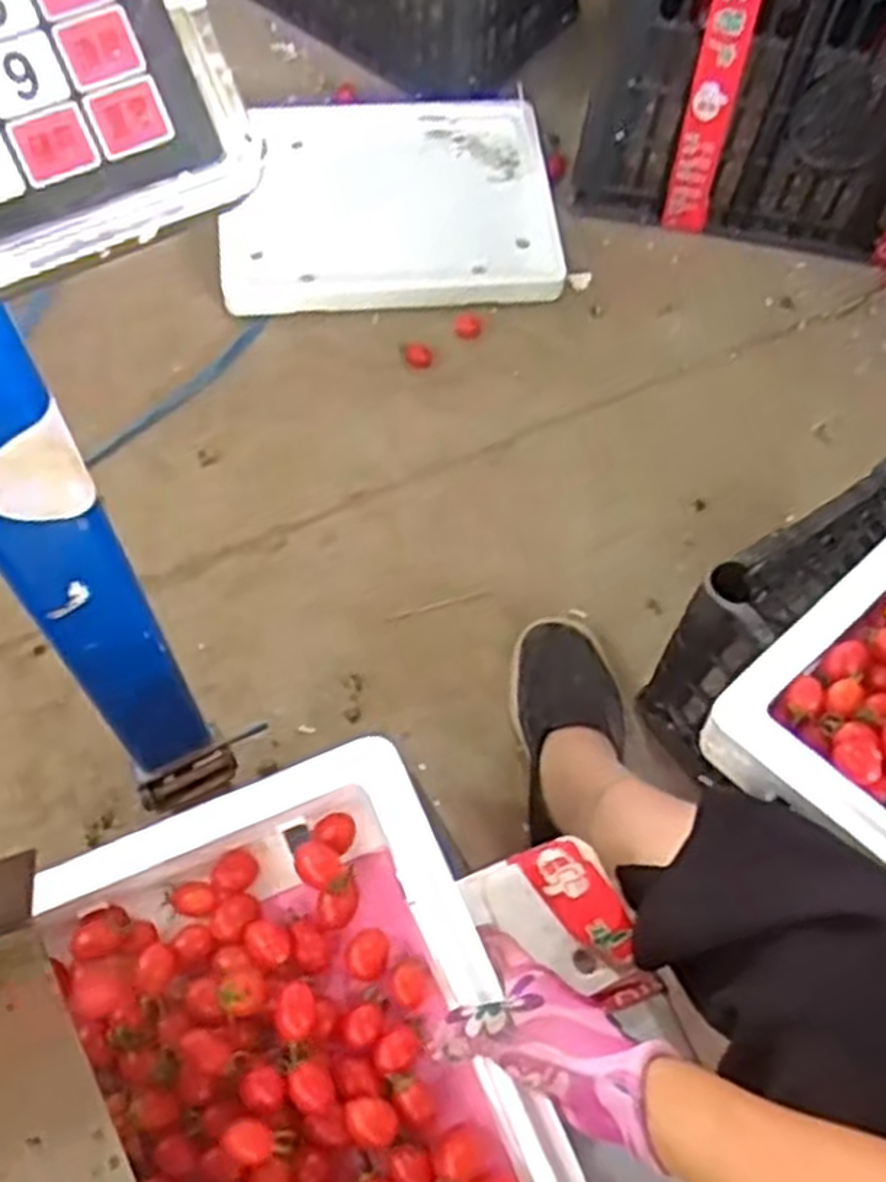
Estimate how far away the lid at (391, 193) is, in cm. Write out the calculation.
Edges: (217, 226), (557, 210)
True size ≈ 36.2 cm
Apparent size = √((557 − 217)² + (226 − 210)²) = 340 px
Focal length ≈ 1020 px
Depth = focal length × true size ÷ apparent size = 1020 × 36.2 ÷ 340 = 108.6 cm
